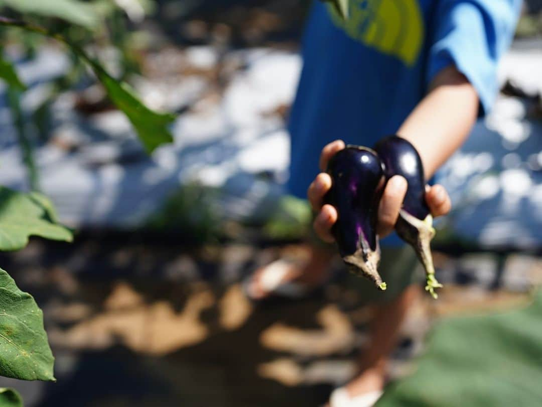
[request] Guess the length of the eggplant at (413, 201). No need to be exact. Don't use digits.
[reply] one hundred thirty-four millimetres
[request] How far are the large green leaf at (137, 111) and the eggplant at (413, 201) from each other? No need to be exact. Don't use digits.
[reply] two hundred forty-one millimetres
